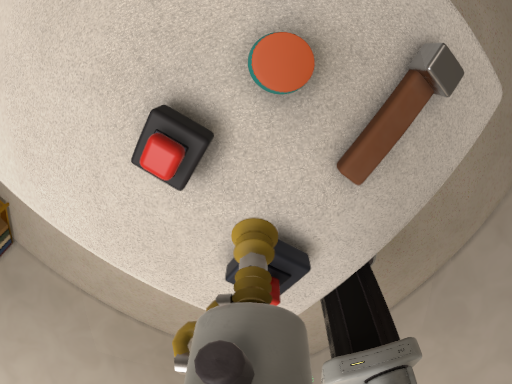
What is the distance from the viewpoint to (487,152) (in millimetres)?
1135

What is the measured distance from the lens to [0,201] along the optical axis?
1.371m

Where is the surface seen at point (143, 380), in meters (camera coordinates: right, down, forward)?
(-1.149, 1.924, 1.658)

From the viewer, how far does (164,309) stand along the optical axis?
2.001 meters

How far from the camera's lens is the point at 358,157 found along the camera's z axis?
34.7 centimetres

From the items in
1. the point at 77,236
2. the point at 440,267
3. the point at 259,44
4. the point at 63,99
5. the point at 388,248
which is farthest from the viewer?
the point at 440,267

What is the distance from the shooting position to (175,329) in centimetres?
221.1

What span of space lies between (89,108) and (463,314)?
2.554 meters

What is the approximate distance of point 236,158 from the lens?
0.389 m

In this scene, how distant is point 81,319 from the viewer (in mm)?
1742

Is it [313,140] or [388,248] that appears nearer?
[313,140]

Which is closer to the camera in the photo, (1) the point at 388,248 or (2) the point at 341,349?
(2) the point at 341,349

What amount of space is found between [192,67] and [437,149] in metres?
0.473

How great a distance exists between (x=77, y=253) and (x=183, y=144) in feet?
7.113

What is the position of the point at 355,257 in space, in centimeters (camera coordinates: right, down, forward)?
(23.2, 15.3, 50.0)

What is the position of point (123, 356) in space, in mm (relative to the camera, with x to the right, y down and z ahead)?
(-1374, 1705, 1743)

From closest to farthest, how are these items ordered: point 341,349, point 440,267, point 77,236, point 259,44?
point 259,44 < point 77,236 < point 341,349 < point 440,267

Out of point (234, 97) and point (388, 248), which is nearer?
point (234, 97)

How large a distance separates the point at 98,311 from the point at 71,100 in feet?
8.520

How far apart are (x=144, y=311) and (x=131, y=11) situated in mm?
2565

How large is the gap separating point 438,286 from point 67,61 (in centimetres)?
272.3

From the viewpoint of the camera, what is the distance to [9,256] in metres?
1.537

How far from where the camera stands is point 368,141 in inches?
13.15
